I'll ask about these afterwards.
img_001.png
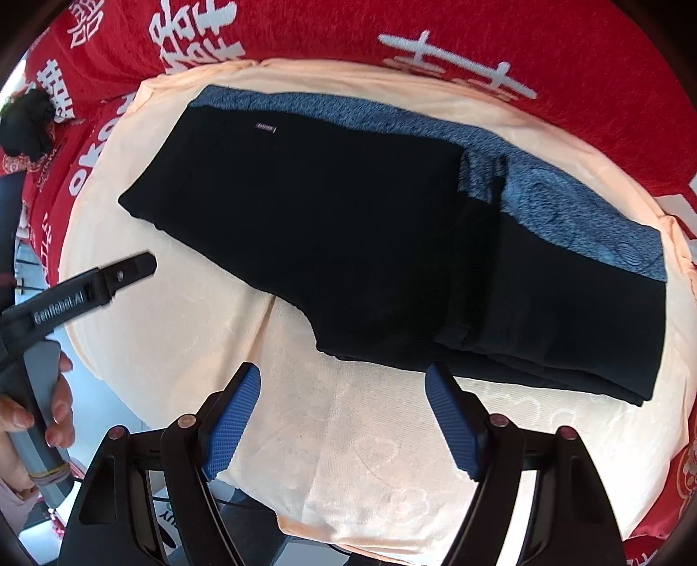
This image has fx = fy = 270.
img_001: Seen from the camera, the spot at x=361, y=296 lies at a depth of 7.1 in.
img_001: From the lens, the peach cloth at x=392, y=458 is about 6.7 in away.
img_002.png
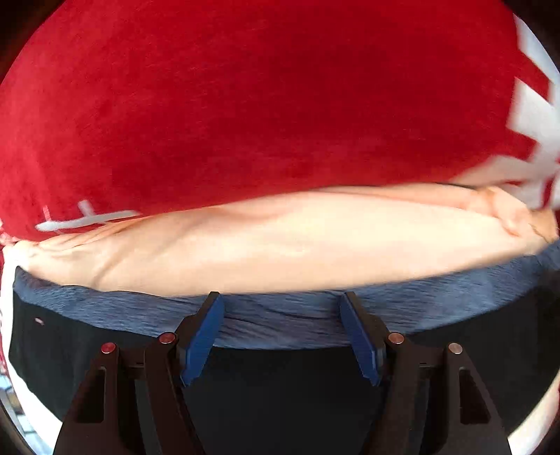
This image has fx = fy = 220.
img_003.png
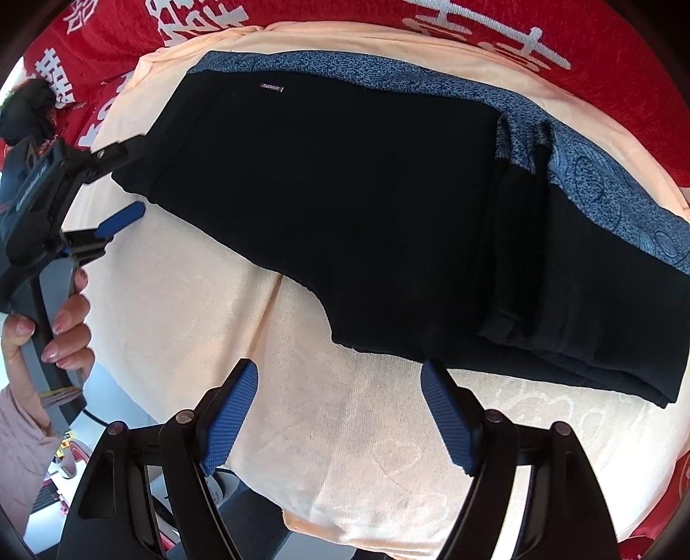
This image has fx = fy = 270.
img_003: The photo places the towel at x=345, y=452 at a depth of 6.2 in.
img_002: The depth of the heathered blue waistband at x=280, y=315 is 4.4 in.
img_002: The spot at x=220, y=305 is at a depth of 4.3 in.
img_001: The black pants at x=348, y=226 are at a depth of 7.7 in.
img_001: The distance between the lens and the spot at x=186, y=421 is 2.7 in.
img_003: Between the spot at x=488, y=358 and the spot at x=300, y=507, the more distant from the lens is the spot at x=300, y=507.
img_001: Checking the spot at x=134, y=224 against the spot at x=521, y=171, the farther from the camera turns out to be the spot at x=134, y=224.
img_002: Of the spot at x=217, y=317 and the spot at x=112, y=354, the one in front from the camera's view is the spot at x=112, y=354.
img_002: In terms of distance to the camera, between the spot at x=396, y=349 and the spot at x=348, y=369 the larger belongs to the spot at x=348, y=369.
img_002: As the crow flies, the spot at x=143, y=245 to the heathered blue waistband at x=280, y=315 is 3.7 in.
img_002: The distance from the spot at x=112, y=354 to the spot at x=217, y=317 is 2.3 in.
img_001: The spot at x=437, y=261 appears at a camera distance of 6.5 in.
